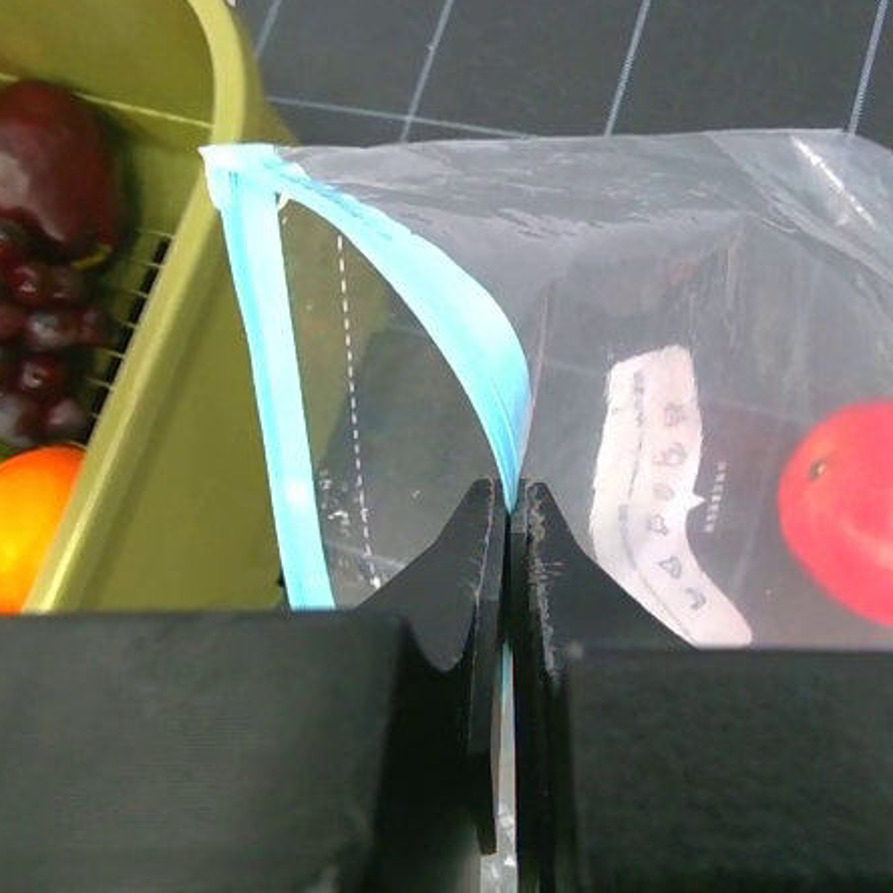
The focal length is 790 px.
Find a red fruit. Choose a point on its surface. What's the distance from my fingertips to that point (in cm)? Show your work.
Where the fingertips would meet: at (509, 504), depth ≈ 14.9 cm
Red fruit: at (31, 153), depth ≈ 34.3 cm
Ahead = object depth - fingertip depth = 34.3 - 14.9 = 19.4 cm
Right of the fingertips ≈ -21.4 cm
Down from the fingertips ≈ -13.0 cm
Distance = √(ahead² + right² + down²) = √(19.4² + (-21.4)² + (-13.0)²) = 31.7 cm
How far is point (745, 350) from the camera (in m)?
0.342
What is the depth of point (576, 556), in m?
0.105
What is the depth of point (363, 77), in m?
0.416
